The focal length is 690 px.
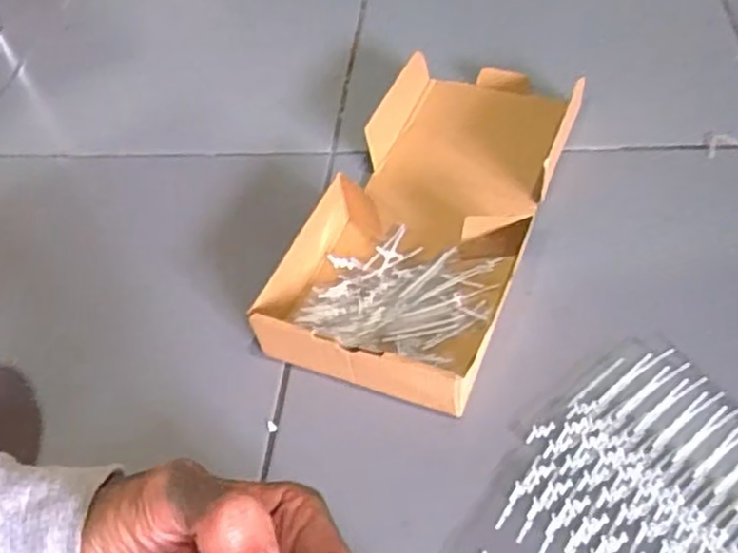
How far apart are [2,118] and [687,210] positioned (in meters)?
0.80

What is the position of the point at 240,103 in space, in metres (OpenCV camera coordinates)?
(-0.142, -0.192, 0.764)

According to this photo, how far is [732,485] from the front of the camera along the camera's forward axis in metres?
0.42

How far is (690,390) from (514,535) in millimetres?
156

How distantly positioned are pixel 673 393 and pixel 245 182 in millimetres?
417

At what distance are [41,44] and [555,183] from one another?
66.3cm

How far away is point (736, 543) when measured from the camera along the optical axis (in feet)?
1.30

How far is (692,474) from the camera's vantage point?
0.43 meters

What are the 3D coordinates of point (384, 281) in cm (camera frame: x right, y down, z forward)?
(1.2, 0.4, 54.8)

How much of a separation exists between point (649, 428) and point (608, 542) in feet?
0.27

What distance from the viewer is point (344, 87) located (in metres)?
0.71

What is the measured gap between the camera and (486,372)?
0.49m

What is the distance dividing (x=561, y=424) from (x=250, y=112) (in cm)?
47.7

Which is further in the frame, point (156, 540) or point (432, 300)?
point (432, 300)

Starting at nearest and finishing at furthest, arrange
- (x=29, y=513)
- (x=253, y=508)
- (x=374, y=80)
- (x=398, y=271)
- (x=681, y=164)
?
(x=253, y=508), (x=29, y=513), (x=398, y=271), (x=681, y=164), (x=374, y=80)

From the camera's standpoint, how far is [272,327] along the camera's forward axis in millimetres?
476

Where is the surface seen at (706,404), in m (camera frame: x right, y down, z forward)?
(0.221, 0.084, 0.454)

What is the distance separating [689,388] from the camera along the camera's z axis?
463 mm

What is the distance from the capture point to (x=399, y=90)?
0.63 m

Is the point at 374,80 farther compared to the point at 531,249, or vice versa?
the point at 374,80

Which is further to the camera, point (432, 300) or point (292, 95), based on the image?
point (292, 95)

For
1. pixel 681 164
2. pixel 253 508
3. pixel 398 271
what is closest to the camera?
pixel 253 508

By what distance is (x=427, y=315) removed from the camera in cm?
51.7
